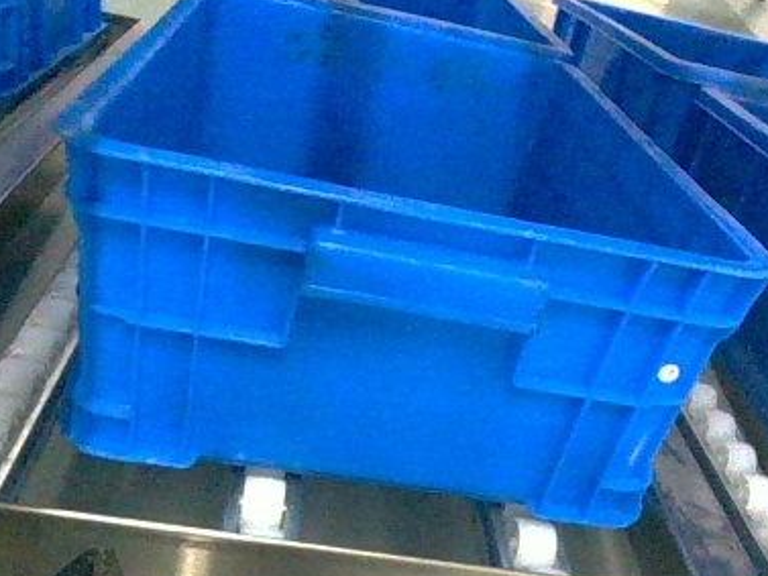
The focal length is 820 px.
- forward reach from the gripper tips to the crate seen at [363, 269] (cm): 23.8
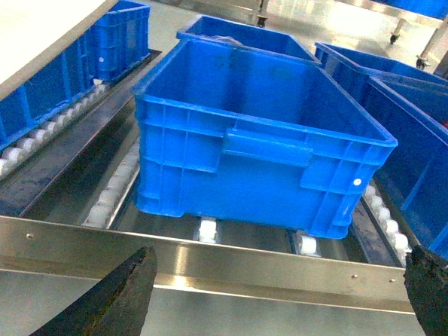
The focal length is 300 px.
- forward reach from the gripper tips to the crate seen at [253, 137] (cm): 24.3
